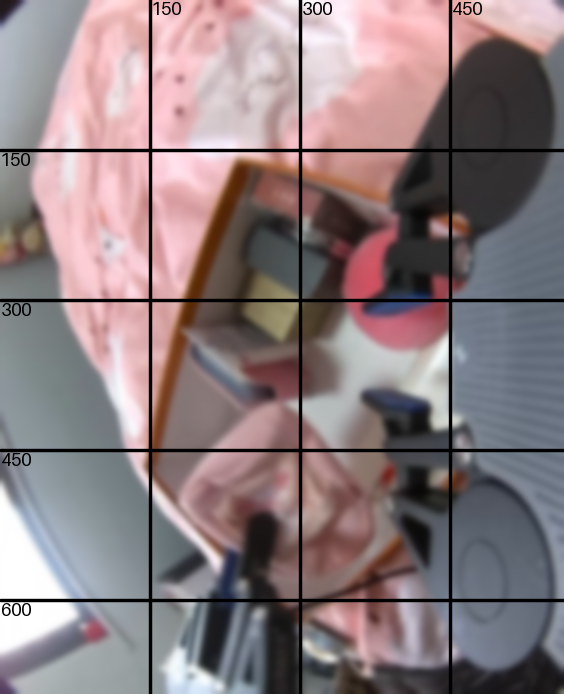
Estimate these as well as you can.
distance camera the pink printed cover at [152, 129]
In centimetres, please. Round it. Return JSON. {"value_cm": 31}
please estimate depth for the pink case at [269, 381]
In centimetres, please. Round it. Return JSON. {"value_cm": 27}
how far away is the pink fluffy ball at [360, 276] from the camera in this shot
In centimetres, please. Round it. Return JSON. {"value_cm": 22}
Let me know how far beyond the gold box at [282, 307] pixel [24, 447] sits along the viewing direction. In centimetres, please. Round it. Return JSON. {"value_cm": 75}
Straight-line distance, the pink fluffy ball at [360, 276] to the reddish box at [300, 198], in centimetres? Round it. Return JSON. {"value_cm": 7}
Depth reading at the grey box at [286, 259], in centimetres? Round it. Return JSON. {"value_cm": 24}
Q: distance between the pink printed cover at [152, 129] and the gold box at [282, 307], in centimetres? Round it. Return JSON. {"value_cm": 30}
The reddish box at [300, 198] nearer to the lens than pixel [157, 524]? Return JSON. {"value": true}
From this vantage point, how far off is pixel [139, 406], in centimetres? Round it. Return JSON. {"value_cm": 43}
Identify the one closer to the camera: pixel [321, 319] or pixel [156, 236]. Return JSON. {"value": "pixel [321, 319]"}
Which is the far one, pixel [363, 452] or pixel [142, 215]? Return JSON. {"value": "pixel [142, 215]"}
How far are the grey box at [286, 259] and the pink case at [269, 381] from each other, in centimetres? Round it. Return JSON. {"value_cm": 10}
